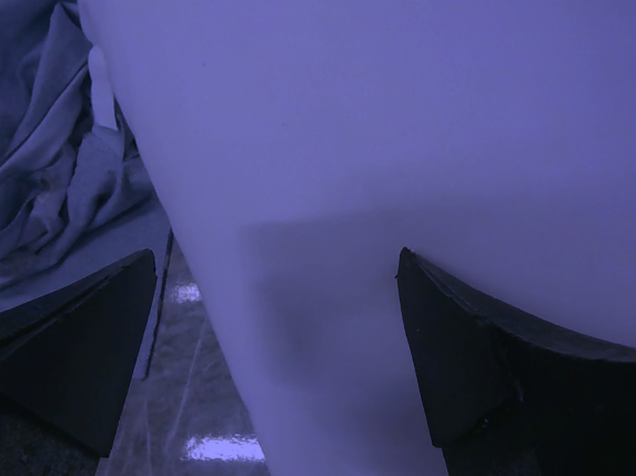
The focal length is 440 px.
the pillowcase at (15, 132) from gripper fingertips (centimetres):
39
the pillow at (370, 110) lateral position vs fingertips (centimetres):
right: 4
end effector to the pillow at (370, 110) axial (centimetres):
6
